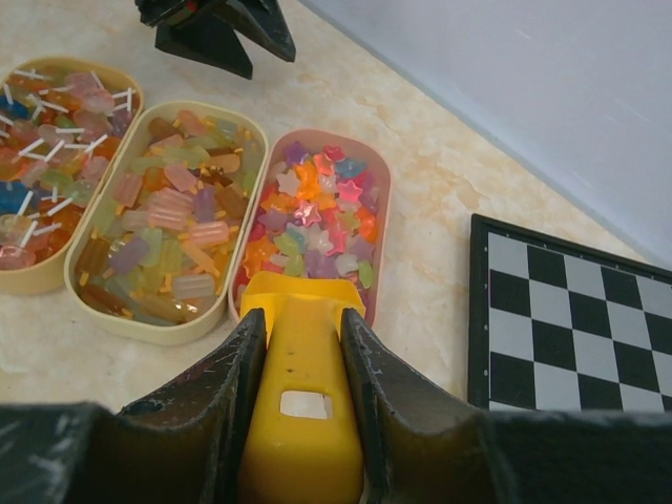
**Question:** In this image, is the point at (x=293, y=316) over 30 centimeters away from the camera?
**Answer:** No

